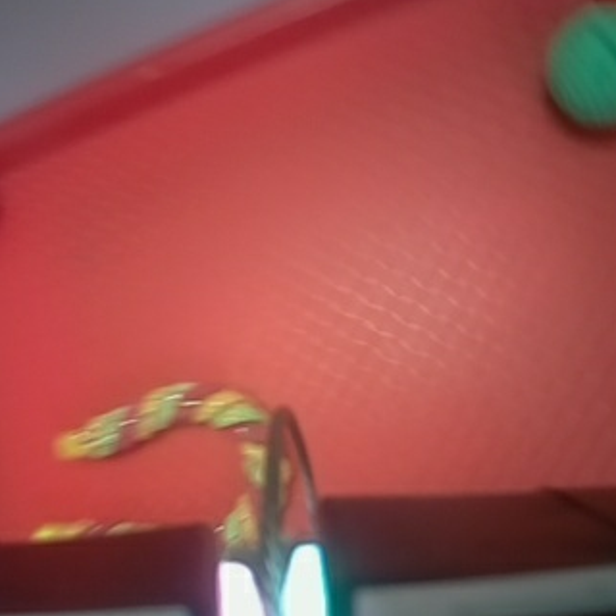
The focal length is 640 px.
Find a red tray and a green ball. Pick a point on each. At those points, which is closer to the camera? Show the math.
Red tray: at (330, 210), depth: about 27.2 cm
Green ball: at (607, 58), depth: about 21.1 cm
Comparison: 21.1 < 27.2
Closer to the camera: green ball
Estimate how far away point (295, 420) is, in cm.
27.0
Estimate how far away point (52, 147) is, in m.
0.305
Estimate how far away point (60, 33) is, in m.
0.264
